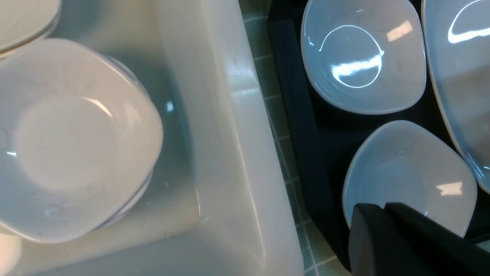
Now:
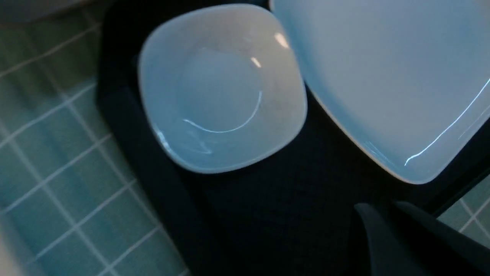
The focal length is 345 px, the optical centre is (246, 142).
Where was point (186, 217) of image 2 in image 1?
[306, 132]
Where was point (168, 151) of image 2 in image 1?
[311, 75]
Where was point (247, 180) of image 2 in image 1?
[352, 134]
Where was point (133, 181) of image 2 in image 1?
[267, 96]
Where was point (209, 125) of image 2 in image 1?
[338, 77]
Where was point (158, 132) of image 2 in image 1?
[307, 59]
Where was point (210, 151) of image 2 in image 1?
[338, 91]
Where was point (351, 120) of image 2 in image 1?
[452, 117]
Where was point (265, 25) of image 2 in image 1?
[405, 18]
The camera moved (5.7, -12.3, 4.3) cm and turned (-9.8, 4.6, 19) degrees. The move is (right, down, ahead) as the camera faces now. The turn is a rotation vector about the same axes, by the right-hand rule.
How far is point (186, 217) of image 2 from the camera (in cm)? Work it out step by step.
Match in image 1: (306, 132)
Lens distortion: small
Without the rotation = (306, 132) rotated by (9.8, -4.6, -19) degrees = (263, 59)
Shift in y = 59 - 217 = -158 px
Pixels from centre = 59 - 142 = -83 px
Depth = (focal length * move down - pixels from centre * move ahead) / shift = (345 * (-12.3) - (-83) * 4.3) / (-158) = (-4243.5 - (-356.9)) / (-158) = -3886.6 / (-158) = 24.6 cm
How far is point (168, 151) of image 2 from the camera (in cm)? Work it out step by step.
Match in image 1: (311, 75)
Lens distortion: small
Without the rotation = (311, 75) rotated by (9.8, -4.6, -19) degrees = (249, -1)
Shift in y = -1 - 151 = -152 px
Pixels from centre = -1 - 142 = -143 px
Depth = (focal length * move down - pixels from centre * move ahead) / shift = (345 * (-12.3) - (-143) * 4.3) / (-152) = (-4243.5 - (-614.9)) / (-152) = -3628.6 / (-152) = 23.9 cm
